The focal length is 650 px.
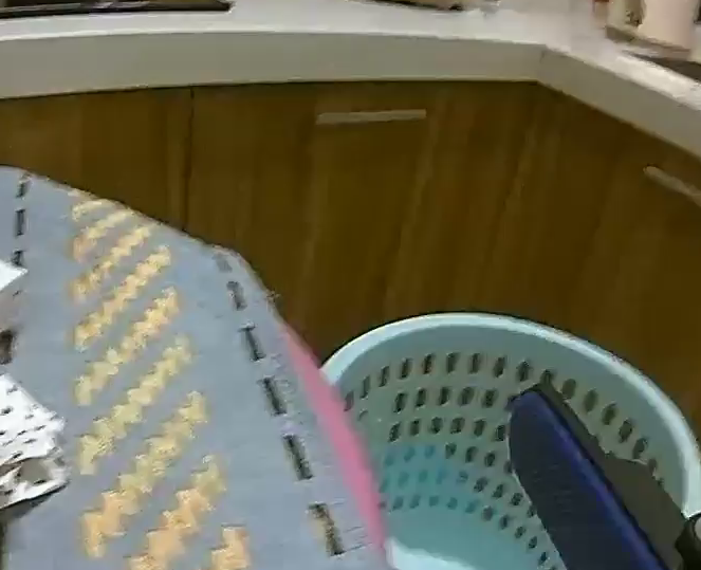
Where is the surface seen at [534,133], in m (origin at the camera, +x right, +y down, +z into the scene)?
(0.243, -0.189, 0.810)

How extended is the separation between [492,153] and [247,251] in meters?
0.345

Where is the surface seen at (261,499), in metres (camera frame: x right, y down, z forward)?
(-0.034, 0.088, 0.255)

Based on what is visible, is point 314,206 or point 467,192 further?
point 467,192

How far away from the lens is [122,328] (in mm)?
324

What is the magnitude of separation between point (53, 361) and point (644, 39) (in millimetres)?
976

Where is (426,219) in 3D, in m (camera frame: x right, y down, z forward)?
(0.096, -0.081, 0.813)

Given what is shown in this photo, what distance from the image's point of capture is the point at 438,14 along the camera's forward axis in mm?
812

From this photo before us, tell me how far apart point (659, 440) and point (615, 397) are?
5.6 centimetres

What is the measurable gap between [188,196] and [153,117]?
9.2 cm

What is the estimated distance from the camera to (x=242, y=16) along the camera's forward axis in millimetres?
602

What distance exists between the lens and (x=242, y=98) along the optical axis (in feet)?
1.932

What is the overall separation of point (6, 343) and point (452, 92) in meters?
0.578

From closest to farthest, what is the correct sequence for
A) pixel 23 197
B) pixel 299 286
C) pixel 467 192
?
pixel 23 197
pixel 299 286
pixel 467 192

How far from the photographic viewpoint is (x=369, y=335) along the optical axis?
1.548 ft

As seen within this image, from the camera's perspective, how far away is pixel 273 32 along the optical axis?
1.830 ft

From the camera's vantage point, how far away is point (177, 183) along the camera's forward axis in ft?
1.966

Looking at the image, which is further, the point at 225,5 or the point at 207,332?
the point at 225,5

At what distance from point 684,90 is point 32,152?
0.681 metres

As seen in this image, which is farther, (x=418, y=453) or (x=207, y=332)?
(x=418, y=453)

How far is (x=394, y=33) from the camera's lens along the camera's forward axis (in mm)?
633

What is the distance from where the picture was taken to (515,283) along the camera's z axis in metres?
0.888

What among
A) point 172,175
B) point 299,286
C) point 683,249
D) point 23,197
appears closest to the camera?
point 23,197
